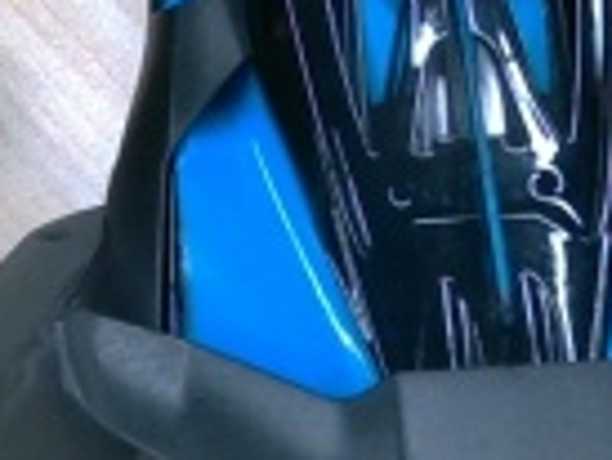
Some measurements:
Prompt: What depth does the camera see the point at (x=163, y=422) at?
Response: 6.3 cm.

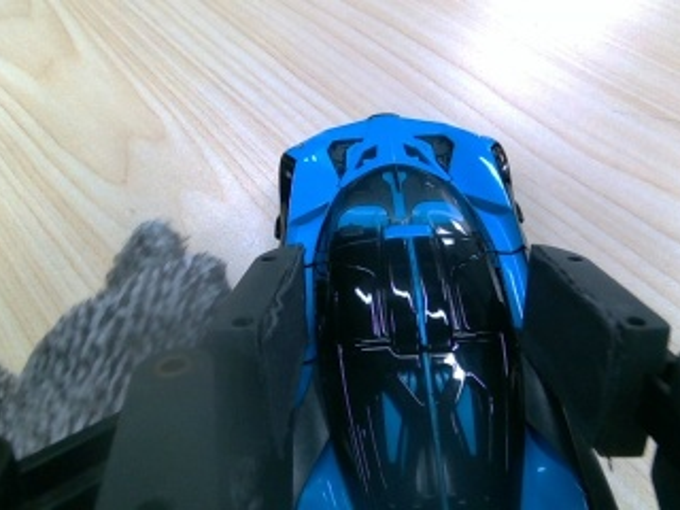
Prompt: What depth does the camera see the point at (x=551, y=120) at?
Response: 17.0 cm.

